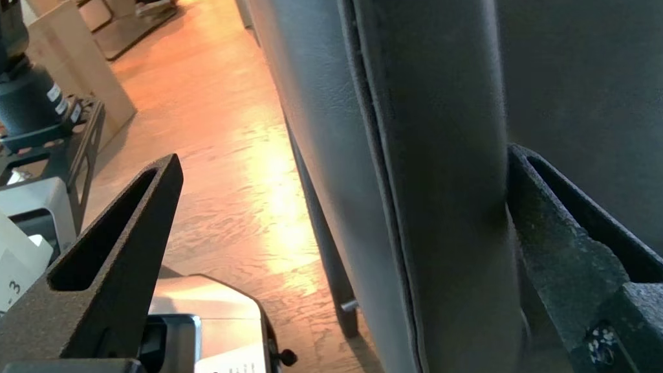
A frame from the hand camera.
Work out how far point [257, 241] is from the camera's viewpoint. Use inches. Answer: roughly 40.0 in
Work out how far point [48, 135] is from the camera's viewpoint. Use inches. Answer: roughly 21.5 in
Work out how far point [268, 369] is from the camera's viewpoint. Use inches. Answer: roughly 20.4 in
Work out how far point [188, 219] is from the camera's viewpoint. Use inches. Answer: roughly 44.6 in
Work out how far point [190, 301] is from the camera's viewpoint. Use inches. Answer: roughly 24.9 in
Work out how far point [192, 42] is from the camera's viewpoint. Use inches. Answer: roughly 87.1 in
